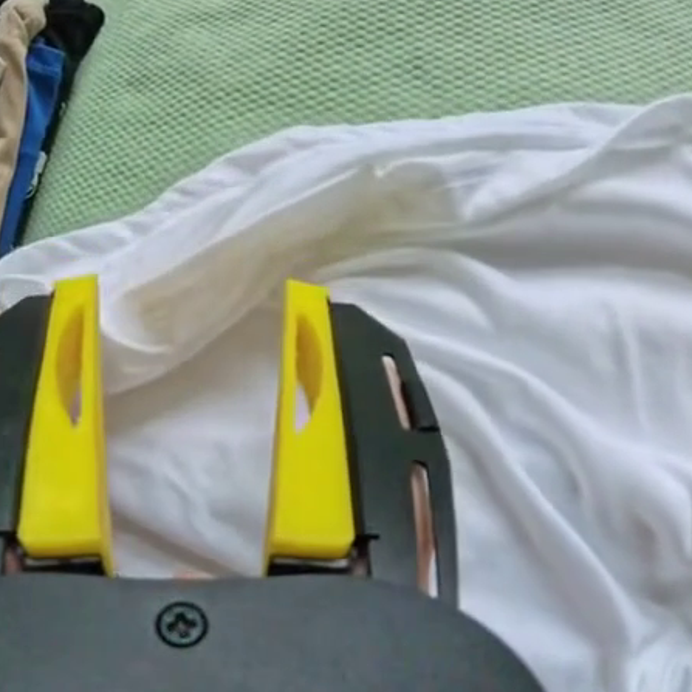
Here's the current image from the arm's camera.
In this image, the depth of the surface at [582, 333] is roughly 19 cm.
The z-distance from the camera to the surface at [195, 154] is 25 cm.
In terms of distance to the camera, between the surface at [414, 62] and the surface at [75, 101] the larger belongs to the surface at [75, 101].
